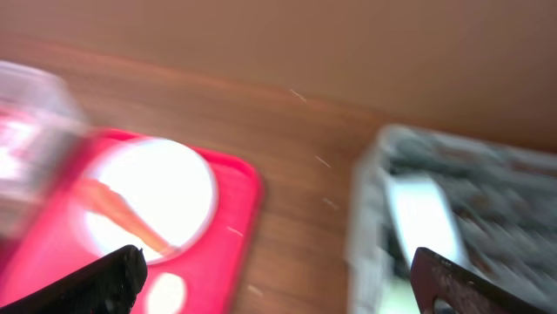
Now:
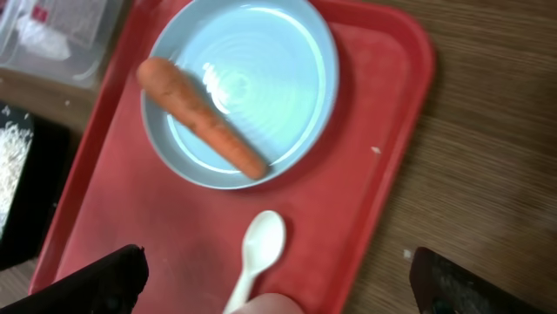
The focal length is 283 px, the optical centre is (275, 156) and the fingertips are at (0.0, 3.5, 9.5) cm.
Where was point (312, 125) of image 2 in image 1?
[203, 219]
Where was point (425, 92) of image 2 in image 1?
[258, 199]
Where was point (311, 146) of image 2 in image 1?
[200, 231]
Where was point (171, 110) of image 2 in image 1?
[104, 212]
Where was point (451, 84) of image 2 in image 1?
[273, 195]
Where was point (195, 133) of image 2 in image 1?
[122, 227]
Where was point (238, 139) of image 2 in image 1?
[151, 229]
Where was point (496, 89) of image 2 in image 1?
[292, 197]
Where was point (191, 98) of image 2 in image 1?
[119, 204]
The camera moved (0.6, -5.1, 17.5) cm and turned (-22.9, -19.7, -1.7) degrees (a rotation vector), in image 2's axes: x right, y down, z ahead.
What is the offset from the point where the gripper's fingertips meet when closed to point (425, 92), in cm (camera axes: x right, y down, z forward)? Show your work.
Match in image 1: (258, 199)
Lens distortion: small
Corrected for the turn = (258, 199) rotated by (22.9, 19.7, 1.7) degrees = (360, 83)
Parallax in x = 360 − 425 = -65 px
Pixels from centre = 360 − 275 = 85 px
Depth = (focal length × move right − pixels from centre × move ahead) / parallax = (283 × 0.6 − 85 × 17.5) / (-65) = (169.8 − 1487.5) / (-65) = -1317.7 / (-65) = 20.3 cm
Right of the camera = (x − centre x) × depth / focal length = (425 − 275) × 20.3 / 283 = 10.8 cm
Down from the camera = (y − centre y) × depth / focal length = (92 − 156) × 20.3 / 283 = -4.6 cm
From the fingertips = (right, down, depth) − fingertips = (10.8, -4.6, 20.3) − (0.0, 3.5, 9.5) = (10.8, -8.1, 10.8) cm
Is that point where the fingertips would close? no
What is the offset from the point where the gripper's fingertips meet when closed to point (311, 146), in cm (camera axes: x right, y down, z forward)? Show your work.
Match in image 1: (200, 231)
Lens distortion: small
Corrected for the turn = (200, 231) rotated by (22.9, 19.7, 1.7) degrees = (300, 114)
Parallax in y = 114 − 146 = -32 px
Pixels from centre = 114 − 156 = -42 px
Depth = (focal length × move down − pixels from centre × move ahead) / parallax = (283 × (-5.1) − (-42) × 17.5) / (-32) = (-1443.3 − (-735)) / (-32) = -708.3 / (-32) = 22.1 cm
Right of the camera = (x − centre x) × depth / focal length = (311 − 275) × 22.1 / 283 = 2.8 cm
Down from the camera = (y − centre y) × depth / focal length = (146 − 156) × 22.1 / 283 = -0.8 cm
From the fingertips = (right, down, depth) − fingertips = (2.8, -0.8, 22.1) − (0.0, 3.5, 9.5) = (2.8, -4.3, 12.6) cm
Is that point where the fingertips would close? no
